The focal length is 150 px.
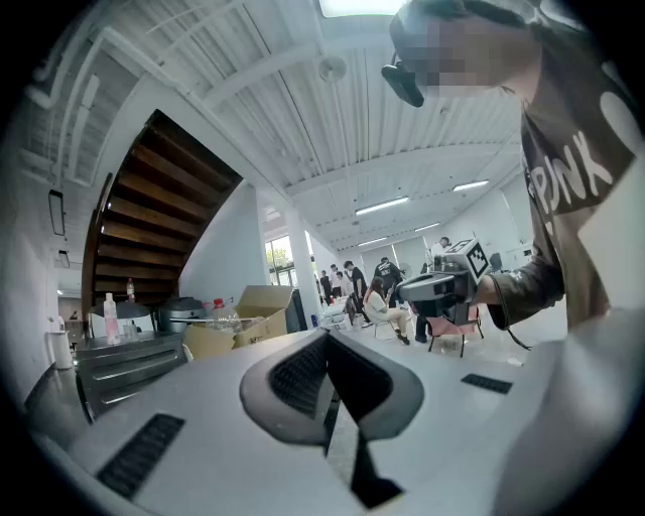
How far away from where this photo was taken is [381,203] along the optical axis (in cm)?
290.0

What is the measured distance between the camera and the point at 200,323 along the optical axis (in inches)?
36.03

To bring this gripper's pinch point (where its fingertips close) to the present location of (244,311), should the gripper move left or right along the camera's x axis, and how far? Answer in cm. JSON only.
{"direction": "left", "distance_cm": 78.7}

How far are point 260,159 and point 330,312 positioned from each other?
2.385 meters

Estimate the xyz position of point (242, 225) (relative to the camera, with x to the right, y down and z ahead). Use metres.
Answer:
(-1.005, -0.388, 1.722)

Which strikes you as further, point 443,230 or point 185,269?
point 443,230

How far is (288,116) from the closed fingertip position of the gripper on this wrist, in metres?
1.853

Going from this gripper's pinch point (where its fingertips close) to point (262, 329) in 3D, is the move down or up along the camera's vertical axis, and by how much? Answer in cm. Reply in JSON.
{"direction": "down", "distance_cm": 44.9}

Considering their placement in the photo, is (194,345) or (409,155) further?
(409,155)

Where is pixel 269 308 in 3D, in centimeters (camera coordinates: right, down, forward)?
(-50.5, 48.3, 132.3)

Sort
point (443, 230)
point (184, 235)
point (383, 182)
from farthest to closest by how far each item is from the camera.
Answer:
point (443, 230), point (383, 182), point (184, 235)

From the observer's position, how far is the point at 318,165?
2006 millimetres

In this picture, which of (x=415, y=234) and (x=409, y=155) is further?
(x=415, y=234)

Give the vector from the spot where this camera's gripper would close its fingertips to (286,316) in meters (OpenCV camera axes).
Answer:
(-0.485, 0.715, 1.723)

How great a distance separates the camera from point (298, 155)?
1737mm

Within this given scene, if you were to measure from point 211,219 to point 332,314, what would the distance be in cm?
224.3

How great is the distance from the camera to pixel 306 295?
90.37 inches

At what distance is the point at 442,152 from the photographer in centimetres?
179.7

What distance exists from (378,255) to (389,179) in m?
2.585

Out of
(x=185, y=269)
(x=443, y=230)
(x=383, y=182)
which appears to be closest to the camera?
(x=185, y=269)

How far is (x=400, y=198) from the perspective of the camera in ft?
9.238

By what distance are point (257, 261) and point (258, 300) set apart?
445 mm

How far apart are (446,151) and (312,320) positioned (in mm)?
3289

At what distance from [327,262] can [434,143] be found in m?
3.780

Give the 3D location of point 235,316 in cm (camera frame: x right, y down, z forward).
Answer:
(-62.1, 42.2, 93.8)

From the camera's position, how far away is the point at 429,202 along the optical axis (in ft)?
11.763

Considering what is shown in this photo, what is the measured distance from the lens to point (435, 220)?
3.963m
